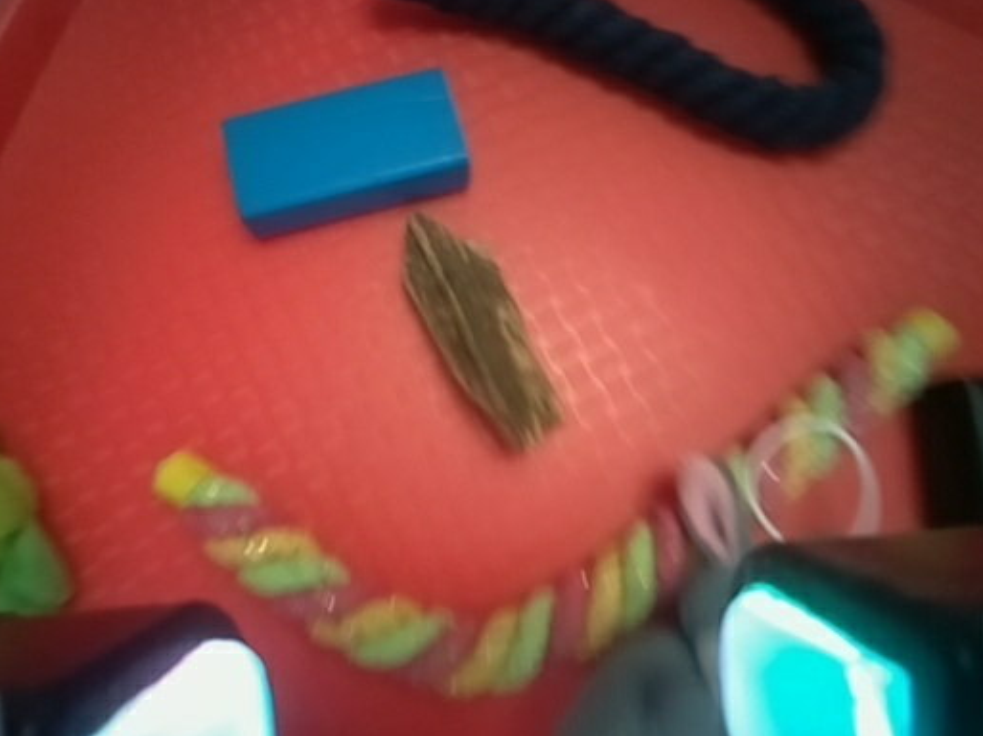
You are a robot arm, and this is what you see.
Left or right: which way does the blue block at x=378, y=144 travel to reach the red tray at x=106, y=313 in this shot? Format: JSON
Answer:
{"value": "left"}
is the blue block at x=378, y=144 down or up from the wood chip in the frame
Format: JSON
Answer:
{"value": "up"}
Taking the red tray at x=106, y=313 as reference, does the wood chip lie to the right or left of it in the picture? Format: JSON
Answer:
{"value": "right"}
